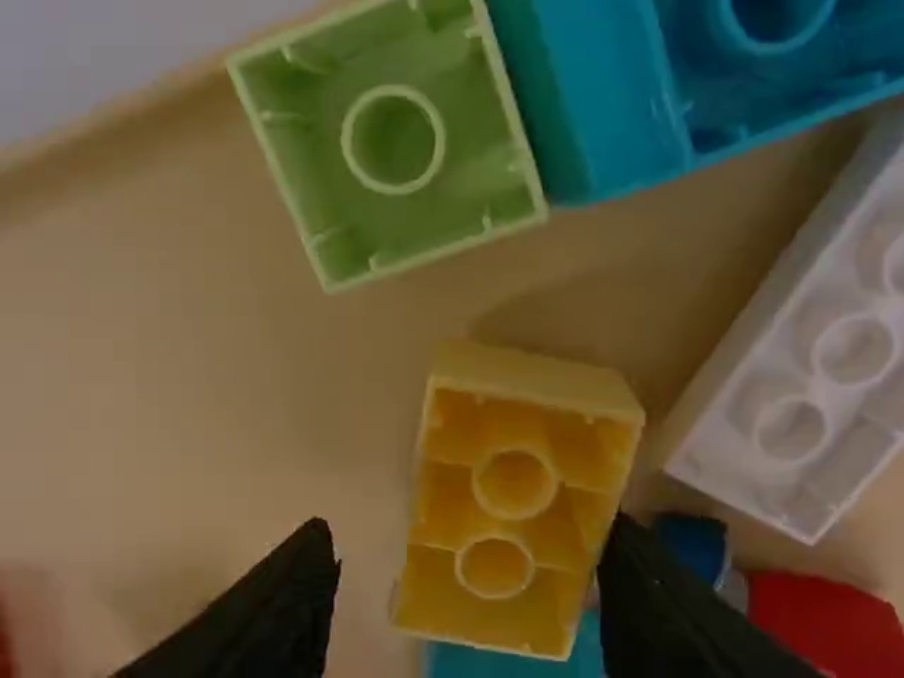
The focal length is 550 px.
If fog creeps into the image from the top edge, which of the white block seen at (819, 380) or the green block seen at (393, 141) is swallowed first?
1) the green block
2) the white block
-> 1
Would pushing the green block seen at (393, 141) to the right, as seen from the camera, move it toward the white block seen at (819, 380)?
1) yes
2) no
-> 1
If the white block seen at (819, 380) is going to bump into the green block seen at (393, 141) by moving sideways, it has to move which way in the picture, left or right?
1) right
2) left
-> 2
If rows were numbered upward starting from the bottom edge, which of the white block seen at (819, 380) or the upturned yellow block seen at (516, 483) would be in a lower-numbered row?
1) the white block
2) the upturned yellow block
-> 2
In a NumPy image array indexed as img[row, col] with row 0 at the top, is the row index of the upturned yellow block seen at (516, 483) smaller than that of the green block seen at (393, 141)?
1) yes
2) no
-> 2
